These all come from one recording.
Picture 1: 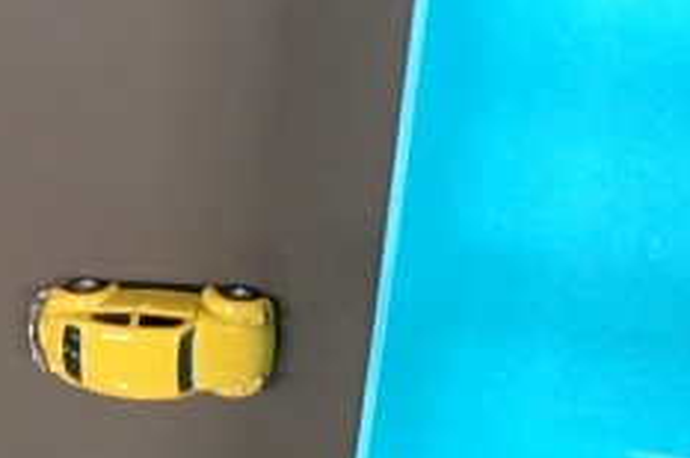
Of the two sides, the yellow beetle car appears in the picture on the left.
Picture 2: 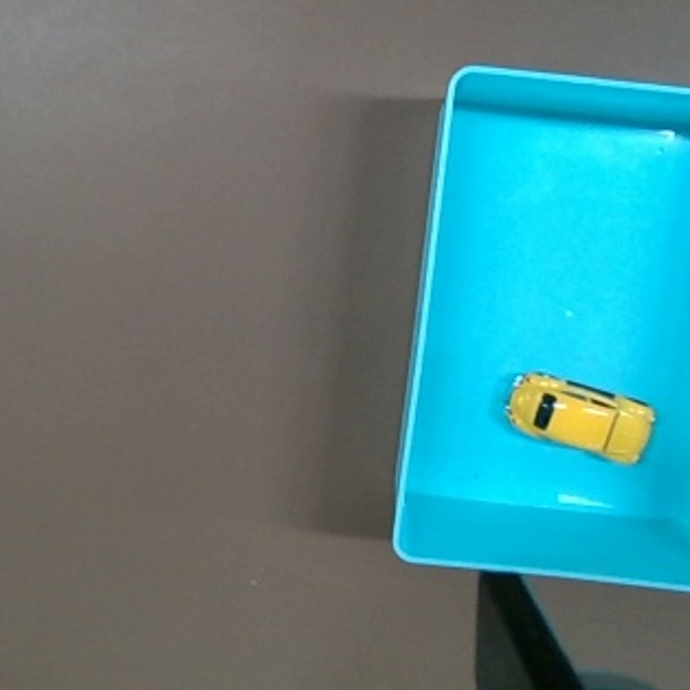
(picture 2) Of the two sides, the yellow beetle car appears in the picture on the right.
